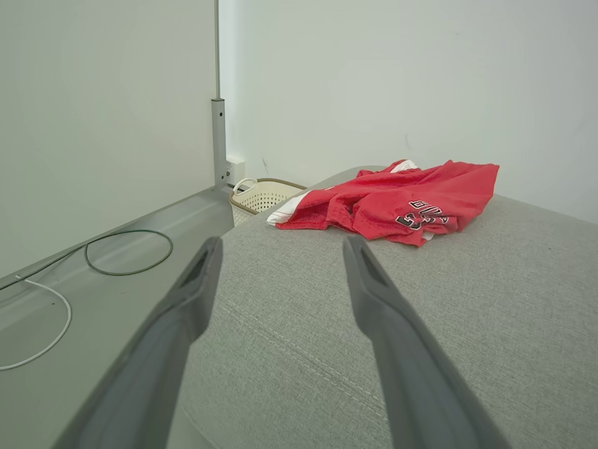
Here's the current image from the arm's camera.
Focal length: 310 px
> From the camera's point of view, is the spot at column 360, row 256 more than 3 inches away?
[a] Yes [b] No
a
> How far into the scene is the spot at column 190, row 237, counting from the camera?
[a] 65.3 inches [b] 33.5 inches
b
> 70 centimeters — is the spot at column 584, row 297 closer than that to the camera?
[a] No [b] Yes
b
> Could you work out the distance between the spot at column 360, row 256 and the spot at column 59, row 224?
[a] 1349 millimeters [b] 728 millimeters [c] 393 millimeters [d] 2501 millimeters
b
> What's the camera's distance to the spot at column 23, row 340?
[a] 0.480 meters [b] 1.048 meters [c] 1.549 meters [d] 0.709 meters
a
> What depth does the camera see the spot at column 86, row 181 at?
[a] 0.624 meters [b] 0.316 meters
a
